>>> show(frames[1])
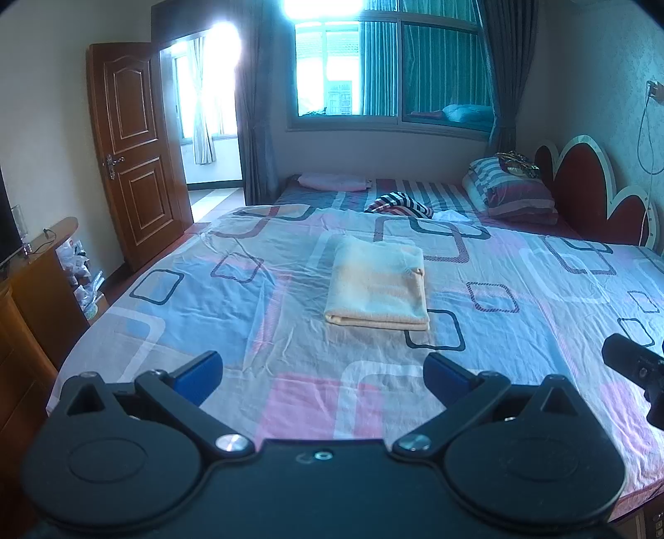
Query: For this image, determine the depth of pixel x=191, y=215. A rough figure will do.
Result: About 2.9 m from the camera.
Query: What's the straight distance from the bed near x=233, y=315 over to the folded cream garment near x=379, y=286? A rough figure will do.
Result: 0.3 m or so.
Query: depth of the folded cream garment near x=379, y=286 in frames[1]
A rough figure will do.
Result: Its depth is about 0.6 m.
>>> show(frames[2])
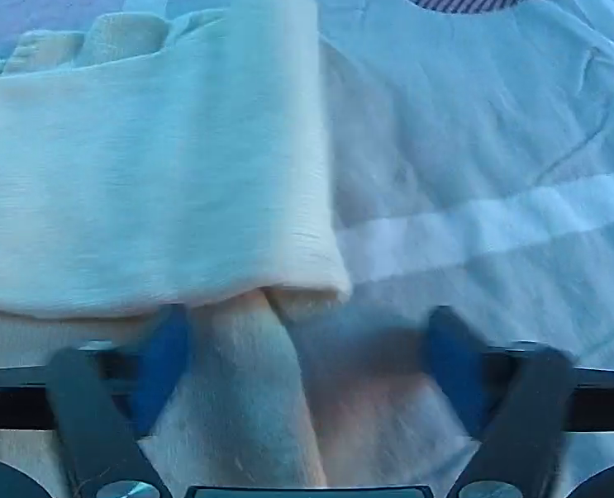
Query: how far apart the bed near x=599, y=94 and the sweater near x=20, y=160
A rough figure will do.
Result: It comes to 0.2 m.
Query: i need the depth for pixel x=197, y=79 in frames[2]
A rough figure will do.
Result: Depth: 0.2 m.
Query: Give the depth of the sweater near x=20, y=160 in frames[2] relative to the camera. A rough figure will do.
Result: 0.2 m or so.
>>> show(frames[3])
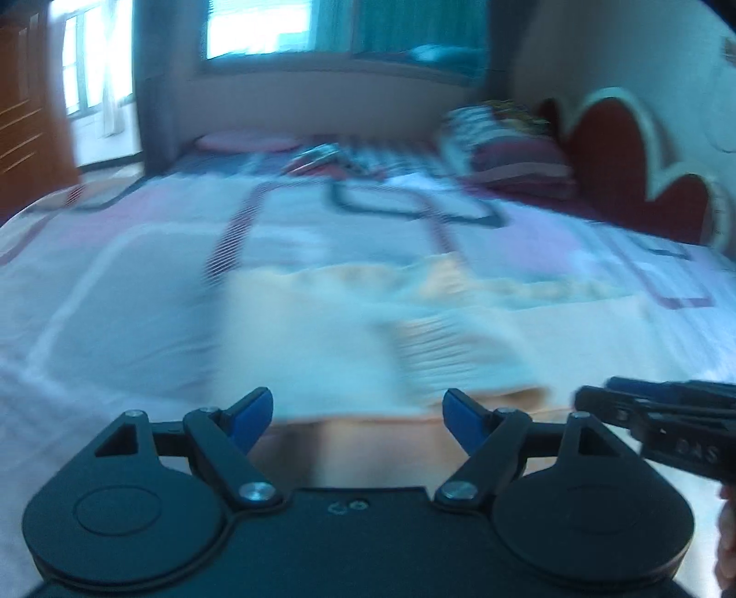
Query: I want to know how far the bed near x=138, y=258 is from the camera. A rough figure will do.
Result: It's roughly 0.3 m from the lens.
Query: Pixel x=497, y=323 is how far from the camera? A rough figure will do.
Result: It's about 0.3 m away.
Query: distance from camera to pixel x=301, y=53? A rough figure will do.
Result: Pixel x=301, y=53 sits about 1.5 m away.
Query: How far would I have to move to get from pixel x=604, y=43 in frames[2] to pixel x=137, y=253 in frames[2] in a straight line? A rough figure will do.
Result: 0.2 m
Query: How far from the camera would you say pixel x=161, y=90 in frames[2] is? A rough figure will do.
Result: I'd estimate 0.2 m.
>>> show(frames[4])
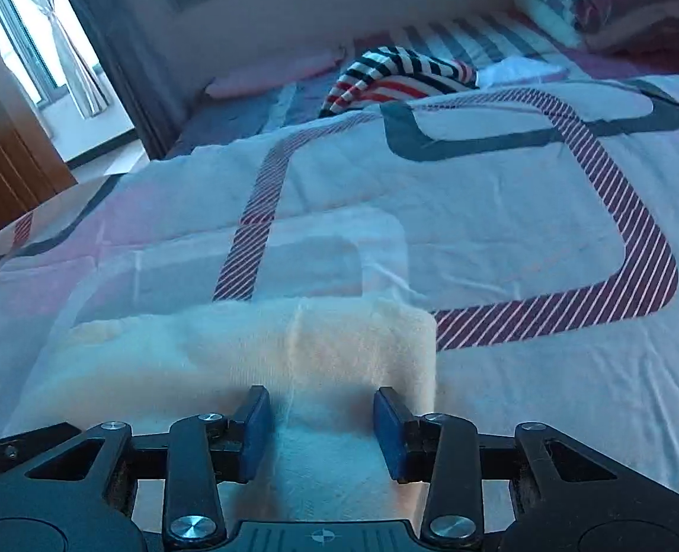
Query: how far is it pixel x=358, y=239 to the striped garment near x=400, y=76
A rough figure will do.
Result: Close to 0.6 m.
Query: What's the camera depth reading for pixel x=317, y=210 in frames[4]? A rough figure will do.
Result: About 0.3 m.
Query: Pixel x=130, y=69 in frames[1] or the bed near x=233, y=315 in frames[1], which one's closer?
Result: Pretty sure it's the bed near x=233, y=315 in frames[1].
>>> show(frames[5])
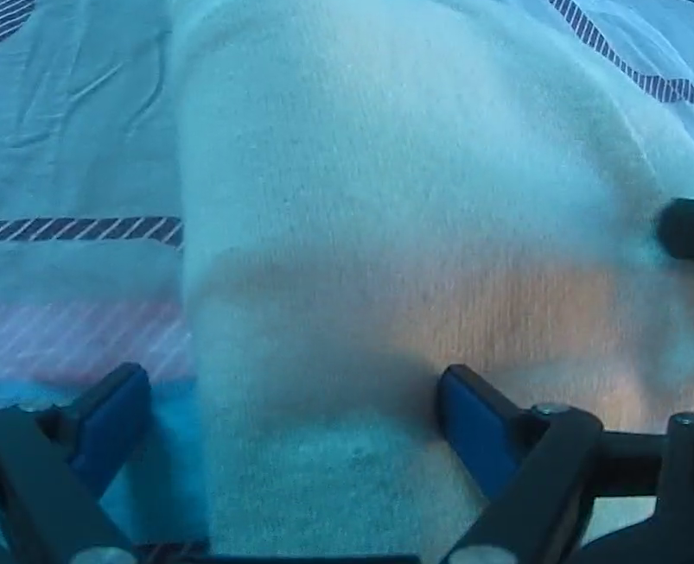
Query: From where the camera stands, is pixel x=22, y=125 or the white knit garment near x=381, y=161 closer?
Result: Going with the white knit garment near x=381, y=161.
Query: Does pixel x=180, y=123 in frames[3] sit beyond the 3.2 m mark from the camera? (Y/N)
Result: N.
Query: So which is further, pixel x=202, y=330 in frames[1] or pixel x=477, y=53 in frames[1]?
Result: It would be pixel x=477, y=53 in frames[1].
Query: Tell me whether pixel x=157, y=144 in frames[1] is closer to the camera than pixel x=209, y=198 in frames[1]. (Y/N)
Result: Y.
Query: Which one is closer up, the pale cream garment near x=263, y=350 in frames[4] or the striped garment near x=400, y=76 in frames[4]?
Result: I'd say the pale cream garment.
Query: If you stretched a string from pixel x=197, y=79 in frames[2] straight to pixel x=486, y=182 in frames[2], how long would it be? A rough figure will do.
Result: Roughly 0.1 m in a straight line.
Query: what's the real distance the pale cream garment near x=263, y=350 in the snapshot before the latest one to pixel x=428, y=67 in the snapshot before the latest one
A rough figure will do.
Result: Just about 0.7 m.
